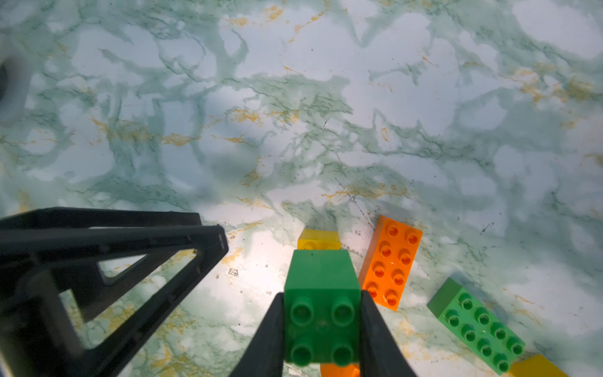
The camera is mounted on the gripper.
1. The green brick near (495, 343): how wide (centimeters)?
3.0 cm
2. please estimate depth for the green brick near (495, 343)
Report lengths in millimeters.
167 mm
